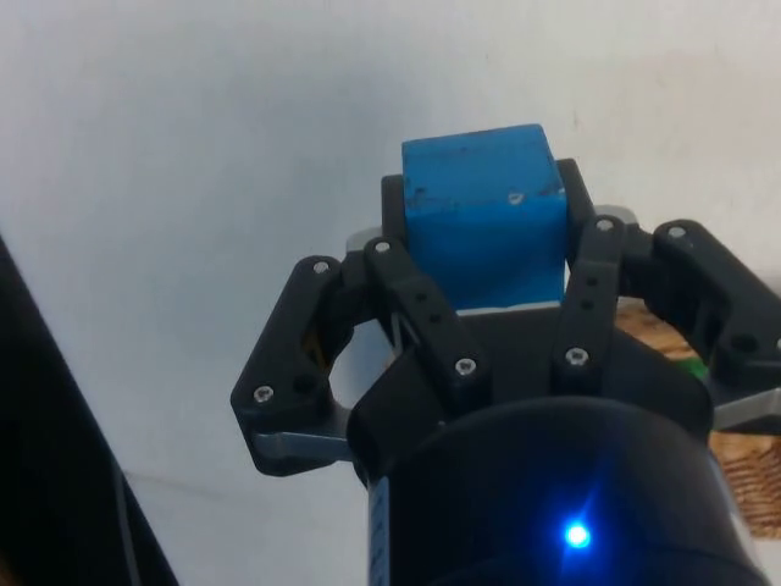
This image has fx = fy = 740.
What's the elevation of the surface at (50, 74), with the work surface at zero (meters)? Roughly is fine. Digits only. 0.00
